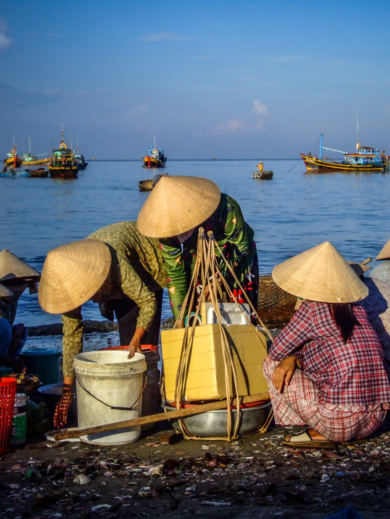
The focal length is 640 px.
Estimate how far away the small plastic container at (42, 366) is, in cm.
491.8
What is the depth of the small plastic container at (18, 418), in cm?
356.2
